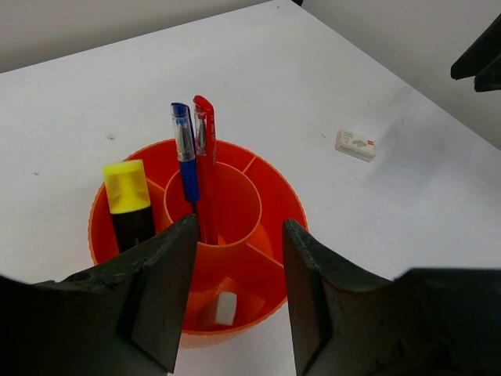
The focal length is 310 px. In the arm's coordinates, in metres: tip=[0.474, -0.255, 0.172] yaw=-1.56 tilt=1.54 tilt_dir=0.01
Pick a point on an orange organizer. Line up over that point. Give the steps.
Orange organizer: at (276, 182)
Where the gripper would land: (222, 259)
Offset right in the picture ~ 0.043 m
Offset up in the picture ~ 0.083 m
Picture right, in the arm's axes = (cos(yaw), sin(yaw)) = (cos(-1.56), sin(-1.56)) = (0.011, -1.000)
Picture up, in the arm's axes = (-sin(yaw), cos(yaw)) = (1.000, 0.011)
Move = offset right * picture right + offset up * picture up = 0.043 * (0.011, -1.000) + 0.083 * (1.000, 0.011) = (0.083, -0.042) m
New position = tip + move = (0.474, -0.255) + (0.083, -0.042) = (0.557, -0.297) m
Length of the move = sqrt(0.083**2 + (-0.042)**2) = 0.093 m
Lined up to begin with (within 0.02 m)? 0.093 >= 0.02, so no
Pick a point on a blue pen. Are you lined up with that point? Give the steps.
Blue pen: at (185, 153)
Where the gripper would land: (222, 259)
Offset right in the picture ~ -0.031 m
Offset up in the picture ~ 0.053 m
Picture right, in the arm's axes = (cos(yaw), sin(yaw)) = (cos(-1.56), sin(-1.56)) = (0.011, -1.000)
Picture up, in the arm's axes = (-sin(yaw), cos(yaw)) = (1.000, 0.011)
Move = offset right * picture right + offset up * picture up = -0.031 * (0.011, -1.000) + 0.053 * (1.000, 0.011) = (0.053, 0.032) m
New position = tip + move = (0.474, -0.255) + (0.053, 0.032) = (0.527, -0.223) m
Length of the move = sqrt(0.053**2 + 0.032**2) = 0.062 m
Lined up (within 0.02 m)? 0.062 >= 0.02, so no
